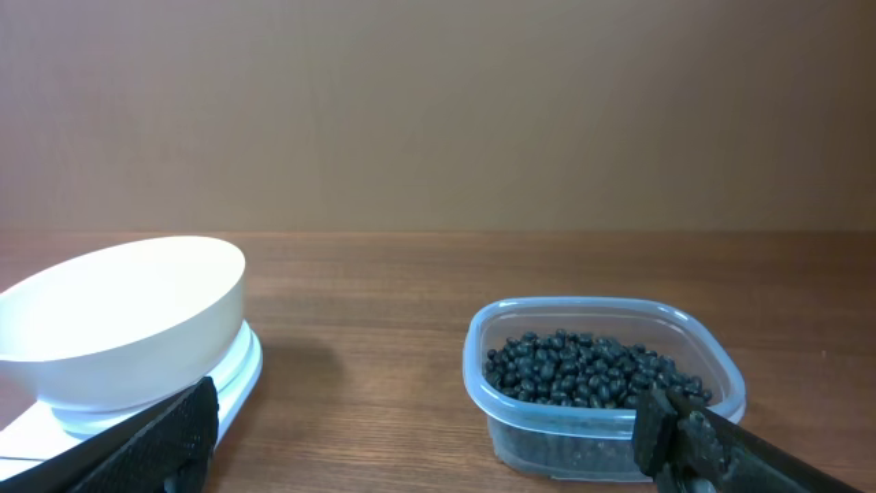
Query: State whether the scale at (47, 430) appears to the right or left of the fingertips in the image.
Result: left
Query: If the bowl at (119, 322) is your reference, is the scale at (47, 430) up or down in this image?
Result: down
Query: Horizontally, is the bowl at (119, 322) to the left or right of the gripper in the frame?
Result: left
